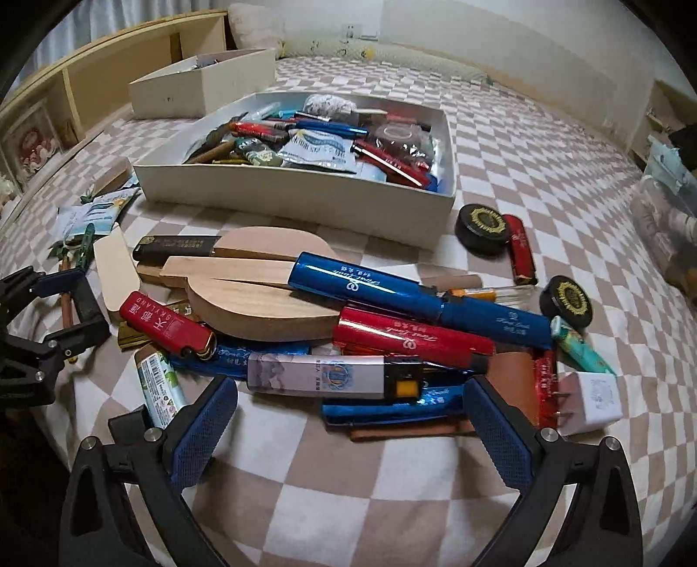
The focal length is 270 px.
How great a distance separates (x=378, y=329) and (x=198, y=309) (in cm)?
9.4

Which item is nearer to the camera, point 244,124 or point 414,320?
point 414,320

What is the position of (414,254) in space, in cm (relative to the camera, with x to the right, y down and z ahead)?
(4.7, -3.4, 19.3)

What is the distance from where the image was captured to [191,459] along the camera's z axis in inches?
2.50

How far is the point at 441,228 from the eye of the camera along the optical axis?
0.175 m

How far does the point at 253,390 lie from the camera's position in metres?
0.114

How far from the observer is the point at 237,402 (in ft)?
0.393

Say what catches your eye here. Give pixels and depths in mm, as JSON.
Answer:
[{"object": "grey-and-white lighter", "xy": [331, 377], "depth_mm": 111}]

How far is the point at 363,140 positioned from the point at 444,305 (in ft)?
0.656

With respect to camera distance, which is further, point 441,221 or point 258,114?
point 258,114

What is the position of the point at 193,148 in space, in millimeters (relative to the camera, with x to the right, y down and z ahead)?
(-181, -174, 235)

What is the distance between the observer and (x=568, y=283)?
16.2cm

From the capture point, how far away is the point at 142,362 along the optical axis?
0.116 meters

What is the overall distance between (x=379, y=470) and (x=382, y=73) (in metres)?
0.957

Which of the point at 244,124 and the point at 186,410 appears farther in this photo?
the point at 244,124

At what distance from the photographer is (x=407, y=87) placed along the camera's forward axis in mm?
524

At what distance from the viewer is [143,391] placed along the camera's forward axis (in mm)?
108

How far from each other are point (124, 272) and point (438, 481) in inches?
9.42
